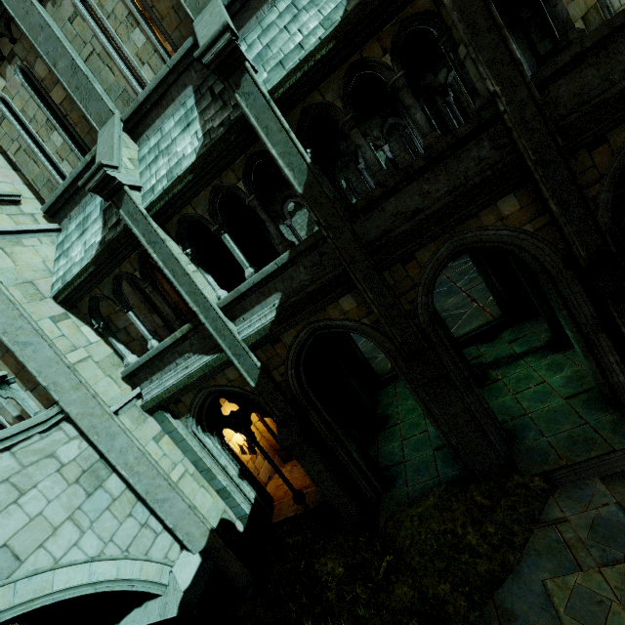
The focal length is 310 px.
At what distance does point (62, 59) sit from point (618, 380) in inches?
520

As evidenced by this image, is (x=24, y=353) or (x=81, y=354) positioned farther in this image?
(x=81, y=354)

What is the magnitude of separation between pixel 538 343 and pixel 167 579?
36.4 ft

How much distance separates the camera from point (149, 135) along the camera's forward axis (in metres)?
7.24

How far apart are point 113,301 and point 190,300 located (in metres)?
2.26

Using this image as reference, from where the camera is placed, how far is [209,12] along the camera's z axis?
5.90 metres

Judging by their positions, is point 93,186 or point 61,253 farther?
point 61,253

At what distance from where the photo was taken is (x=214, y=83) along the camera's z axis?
6258 mm

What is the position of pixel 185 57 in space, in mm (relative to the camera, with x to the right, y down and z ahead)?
(-2659, -5328, 6520)

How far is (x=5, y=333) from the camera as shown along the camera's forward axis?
20.0 feet

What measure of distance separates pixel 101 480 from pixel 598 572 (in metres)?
8.75

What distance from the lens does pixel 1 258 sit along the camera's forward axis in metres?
6.90

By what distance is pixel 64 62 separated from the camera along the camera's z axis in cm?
689

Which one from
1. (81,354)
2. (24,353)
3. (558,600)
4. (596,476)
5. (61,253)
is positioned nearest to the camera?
(558,600)

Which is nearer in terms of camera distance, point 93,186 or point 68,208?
point 93,186

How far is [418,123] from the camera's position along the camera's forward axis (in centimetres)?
528

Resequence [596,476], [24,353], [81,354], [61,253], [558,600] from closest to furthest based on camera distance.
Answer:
[558,600]
[596,476]
[24,353]
[81,354]
[61,253]

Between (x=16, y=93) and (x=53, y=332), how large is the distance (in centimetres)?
594

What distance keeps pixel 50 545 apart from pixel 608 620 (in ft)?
27.8

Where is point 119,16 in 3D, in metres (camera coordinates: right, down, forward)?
(-4.10, -6.30, 6.64)

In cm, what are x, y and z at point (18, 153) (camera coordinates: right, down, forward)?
(-757, -408, 803)

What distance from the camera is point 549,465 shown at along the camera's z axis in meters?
5.98

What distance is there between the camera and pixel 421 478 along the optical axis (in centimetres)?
755
